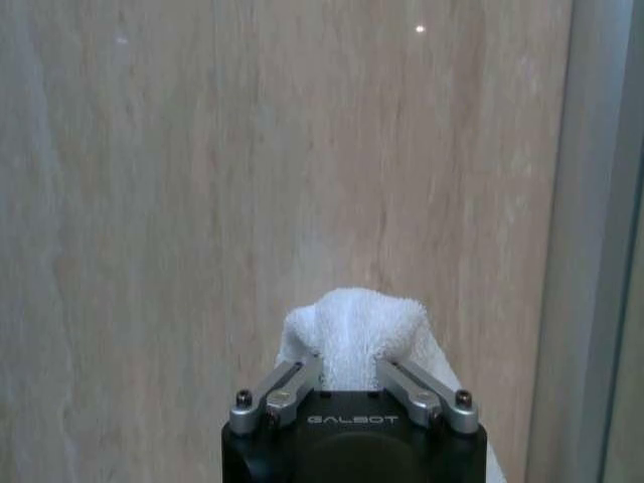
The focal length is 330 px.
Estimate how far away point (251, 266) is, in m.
0.218
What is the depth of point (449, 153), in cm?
23.0
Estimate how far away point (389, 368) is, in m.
0.152
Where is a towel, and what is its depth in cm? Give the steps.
Location: (356, 326)
Opposite edges: (282, 339), (434, 339)
Span in pixels = 434 − 282 = 152 px
Actual span ≈ 8.6 cm
Distance from the camera = focal length × actual span ÷ span in pixels = 330 × 8.6 ÷ 152 = 18.7 cm
